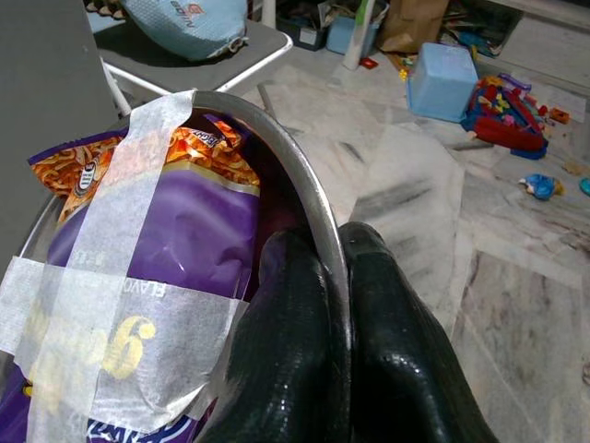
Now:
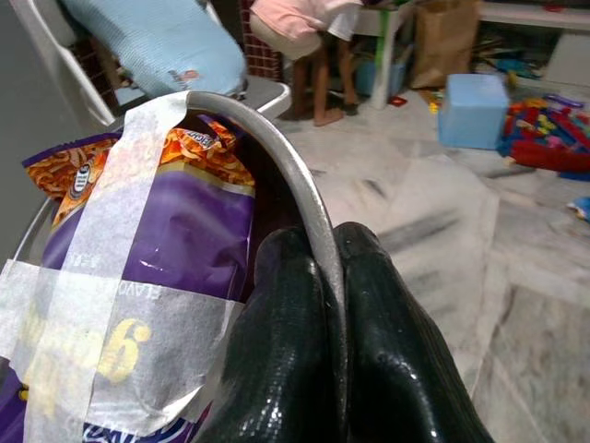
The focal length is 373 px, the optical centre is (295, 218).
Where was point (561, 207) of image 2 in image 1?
[515, 182]
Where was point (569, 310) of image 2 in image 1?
[521, 274]
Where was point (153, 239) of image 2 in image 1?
moved
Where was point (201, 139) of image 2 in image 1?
moved
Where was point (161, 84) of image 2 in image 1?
[163, 16]
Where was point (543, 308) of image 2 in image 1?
[501, 272]
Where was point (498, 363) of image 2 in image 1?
[468, 319]
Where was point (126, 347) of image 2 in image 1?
moved
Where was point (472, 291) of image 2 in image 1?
[445, 255]
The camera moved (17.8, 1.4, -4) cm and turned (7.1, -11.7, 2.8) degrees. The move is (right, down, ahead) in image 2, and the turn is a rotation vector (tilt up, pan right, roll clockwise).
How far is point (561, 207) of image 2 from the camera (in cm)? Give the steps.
In image 1: (515, 182)
Lens distortion: small
With the camera's turn undone = (515, 182) rotated by (-7.1, 11.7, -2.8) degrees = (630, 212)
Parallax in x = 630 − 561 = 69 px
Pixels from centre = 630 − 295 = 335 px
Depth = (focal length × move right − pixels from centre × move ahead) / parallax = (373 × 17.8 − 335 × (-4)) / 69 = (6639.4 − (-1340)) / 69 = 7979.4 / 69 = 115.6 cm
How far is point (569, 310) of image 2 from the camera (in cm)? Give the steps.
In image 1: (521, 274)
Lens distortion: small
With the camera's turn undone = (521, 274) rotated by (-7.1, 11.7, -2.8) degrees = (655, 321)
Parallax in x = 655 − 569 = 86 px
Pixels from centre = 655 − 295 = 360 px
Depth = (focal length × move right − pixels from centre × move ahead) / parallax = (373 × 17.8 − 360 × (-4)) / 86 = (6639.4 − (-1440)) / 86 = 8079.4 / 86 = 93.9 cm
